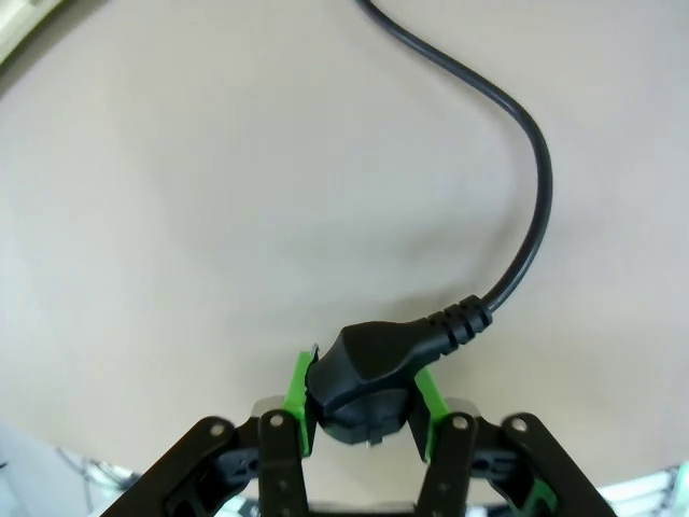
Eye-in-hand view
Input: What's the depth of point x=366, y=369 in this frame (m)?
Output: 0.111
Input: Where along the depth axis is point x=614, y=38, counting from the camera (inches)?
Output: 5.6
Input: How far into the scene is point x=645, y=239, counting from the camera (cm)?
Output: 15.1
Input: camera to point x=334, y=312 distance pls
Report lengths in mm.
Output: 198
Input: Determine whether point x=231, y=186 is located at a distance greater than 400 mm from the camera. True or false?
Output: False.
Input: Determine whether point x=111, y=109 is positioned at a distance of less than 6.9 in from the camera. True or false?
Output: False.
